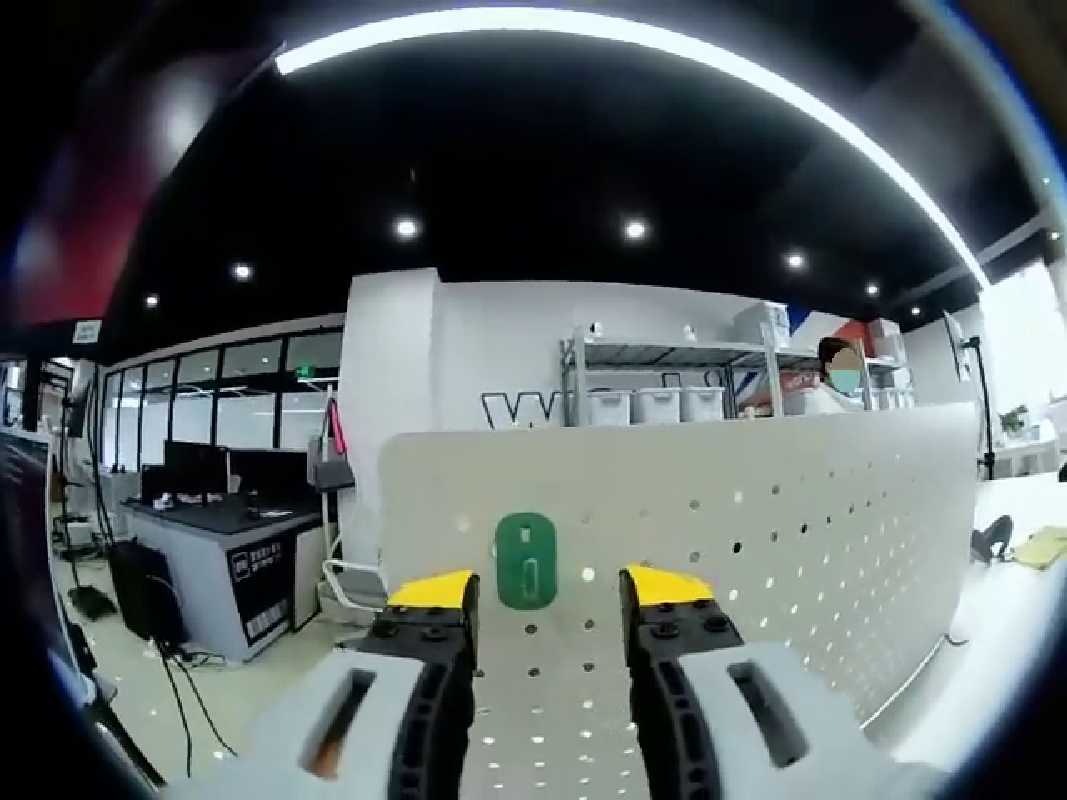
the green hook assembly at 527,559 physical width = 2.5 centimetres
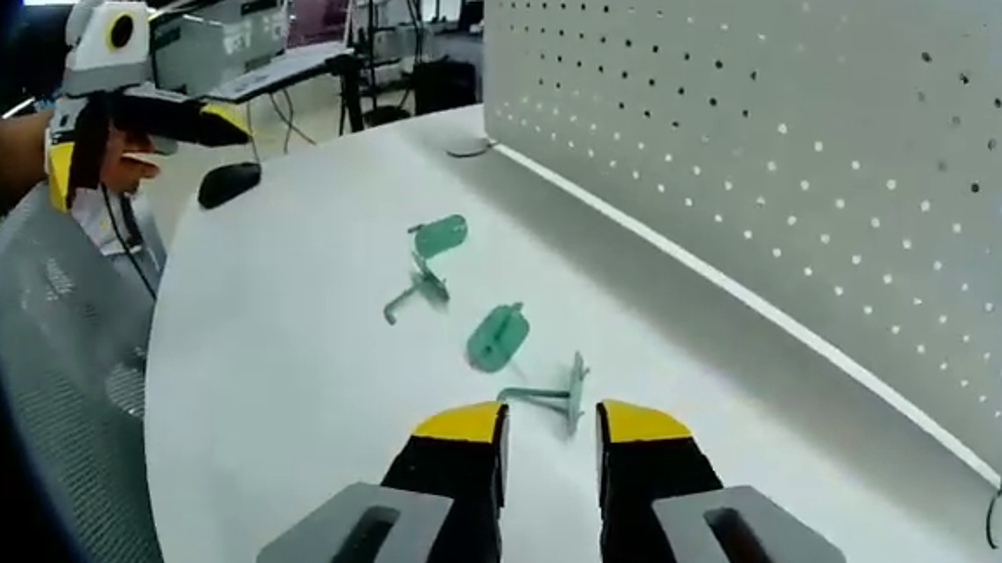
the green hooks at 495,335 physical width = 2.7 centimetres
